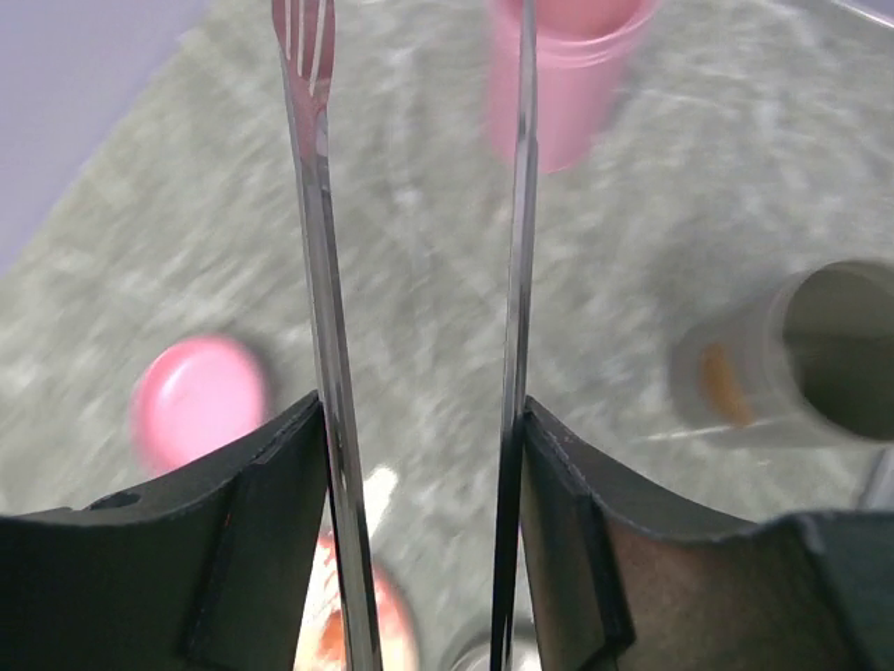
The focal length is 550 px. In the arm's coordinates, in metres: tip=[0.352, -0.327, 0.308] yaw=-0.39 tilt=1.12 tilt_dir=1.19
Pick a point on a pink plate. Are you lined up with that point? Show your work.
Pink plate: at (200, 394)
Going straight down, the gripper lands at: (447, 447)
Offset right in the picture ≈ -0.200 m
Offset up in the picture ≈ 0.038 m
Picture right, in the arm's axes = (cos(yaw), sin(yaw)) = (cos(-0.39), sin(-0.39)) = (0.925, -0.380)
Picture up, in the arm's axes = (-sin(yaw), cos(yaw)) = (0.380, 0.925)
Move = offset right × picture right + offset up × picture up = -0.200 × (0.925, -0.380) + 0.038 × (0.380, 0.925) = (-0.171, 0.111) m
New position = tip + move = (0.352, -0.327) + (-0.171, 0.111) = (0.181, -0.216) m
Distance to move = √((-0.171)² + 0.111²) = 0.204 m
Lined up (within 0.02 m)? 0.204 ≥ 0.02, so no
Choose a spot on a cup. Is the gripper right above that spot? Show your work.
Cup: at (824, 392)
Going straight down, the gripper lands at: (447, 447)
Offset right in the picture ≈ 0.273 m
Offset up in the picture ≈ 0.040 m
Picture right, in the arm's axes = (cos(yaw), sin(yaw)) = (cos(-0.39), sin(-0.39)) = (0.925, -0.380)
Picture up, in the arm's axes = (-sin(yaw), cos(yaw)) = (0.380, 0.925)
Move = offset right × picture right + offset up × picture up = 0.273 × (0.925, -0.380) + 0.040 × (0.380, 0.925) = (0.268, -0.067) m
New position = tip + move = (0.352, -0.327) + (0.268, -0.067) = (0.620, -0.394) m
Distance to move = √(0.268² + (-0.067)²) = 0.276 m
Lined up (within 0.02 m)? 0.276 ≥ 0.02, so no
